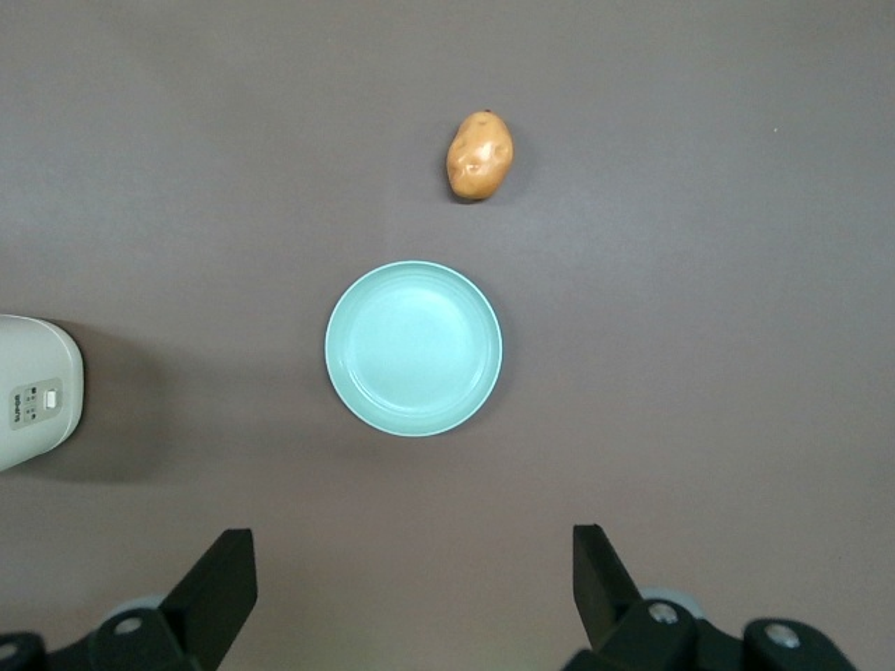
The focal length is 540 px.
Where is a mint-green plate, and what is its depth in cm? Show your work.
Position in the image: (414, 348)
Opposite edges: (325, 348), (502, 348)
Apparent size = 502 - 325 = 177 px
True size ≈ 19.9 cm
Depth = focal length * true size / apparent size = 540 * 19.9 / 177 = 60.7 cm
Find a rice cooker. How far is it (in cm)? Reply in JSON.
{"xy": [35, 406], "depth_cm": 54.5}
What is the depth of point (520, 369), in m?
0.629
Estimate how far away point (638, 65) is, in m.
0.598
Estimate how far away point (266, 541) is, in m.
0.651
